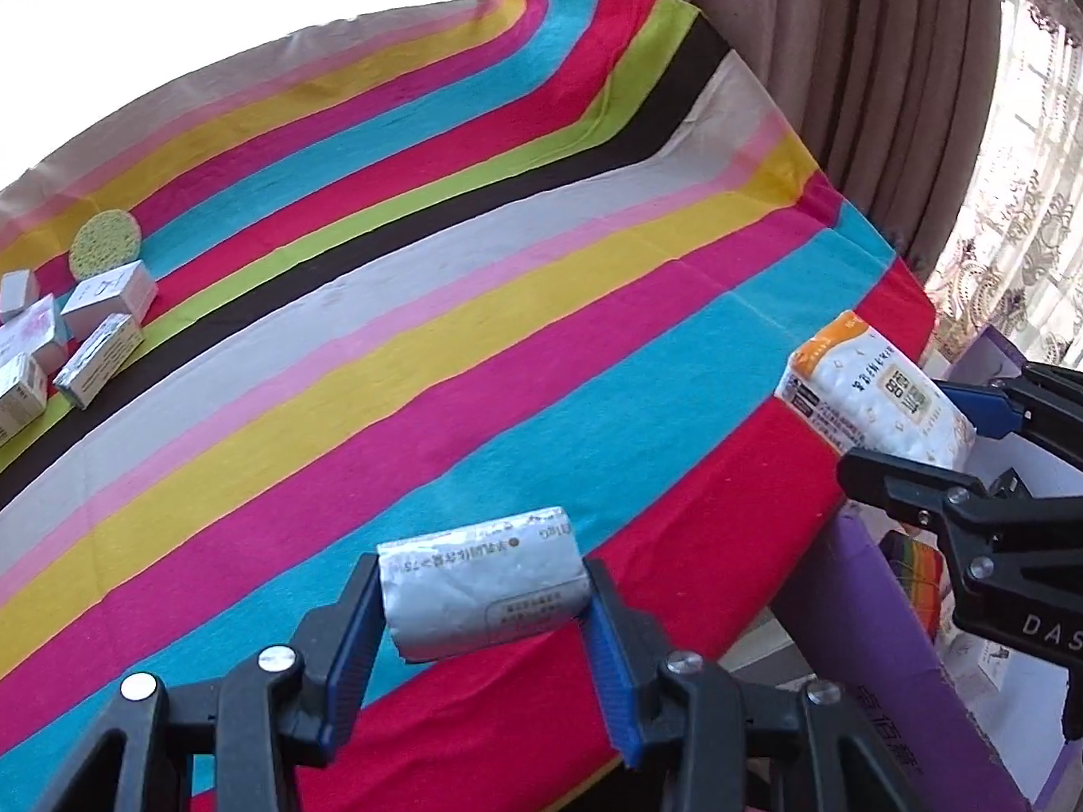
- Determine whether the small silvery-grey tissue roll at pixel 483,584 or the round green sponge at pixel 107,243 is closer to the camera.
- the small silvery-grey tissue roll
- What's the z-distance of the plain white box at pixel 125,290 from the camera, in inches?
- 11.4 inches
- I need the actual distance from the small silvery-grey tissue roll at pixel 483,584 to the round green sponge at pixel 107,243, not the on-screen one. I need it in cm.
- 47.6 centimeters
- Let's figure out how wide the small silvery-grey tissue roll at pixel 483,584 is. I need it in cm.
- 2.7 centimeters
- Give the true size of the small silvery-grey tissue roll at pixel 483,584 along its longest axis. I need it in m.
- 0.043 meters
